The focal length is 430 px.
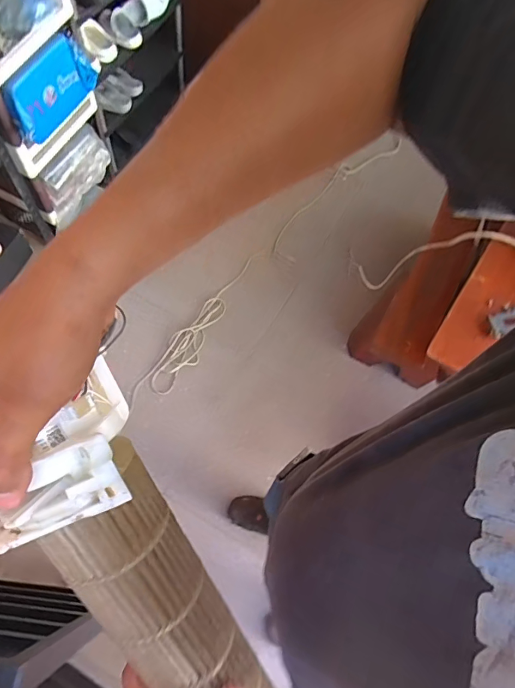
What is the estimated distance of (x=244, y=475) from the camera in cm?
144.2

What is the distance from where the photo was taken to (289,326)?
159.1 cm

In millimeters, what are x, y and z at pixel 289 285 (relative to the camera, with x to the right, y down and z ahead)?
(108, -207, 1683)

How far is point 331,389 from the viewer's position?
157.1 cm

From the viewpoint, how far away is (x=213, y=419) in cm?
150.8

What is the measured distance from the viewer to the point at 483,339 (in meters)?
0.929

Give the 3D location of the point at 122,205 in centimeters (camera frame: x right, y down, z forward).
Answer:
(-6.9, -6.7, 22.1)

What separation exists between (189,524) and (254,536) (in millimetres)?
216

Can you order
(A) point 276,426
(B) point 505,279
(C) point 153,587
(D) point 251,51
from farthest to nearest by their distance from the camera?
(A) point 276,426
(B) point 505,279
(C) point 153,587
(D) point 251,51

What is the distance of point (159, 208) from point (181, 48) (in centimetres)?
177.8

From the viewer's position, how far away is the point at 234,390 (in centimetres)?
155.3

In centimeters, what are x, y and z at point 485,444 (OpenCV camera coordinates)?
(12.5, 5.8, 24.8)

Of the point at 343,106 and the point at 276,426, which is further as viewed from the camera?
the point at 276,426

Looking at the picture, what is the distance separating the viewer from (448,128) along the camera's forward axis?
270 mm

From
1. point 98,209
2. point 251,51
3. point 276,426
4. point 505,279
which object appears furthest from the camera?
point 276,426

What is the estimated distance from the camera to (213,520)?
1354 mm

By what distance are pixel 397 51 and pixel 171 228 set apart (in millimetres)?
174

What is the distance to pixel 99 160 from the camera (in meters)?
1.496

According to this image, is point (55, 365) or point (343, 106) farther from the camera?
point (343, 106)

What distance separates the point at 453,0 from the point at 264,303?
1443 millimetres

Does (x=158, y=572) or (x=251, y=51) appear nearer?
(x=251, y=51)

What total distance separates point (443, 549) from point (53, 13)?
1415 mm

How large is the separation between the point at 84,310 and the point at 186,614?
236mm
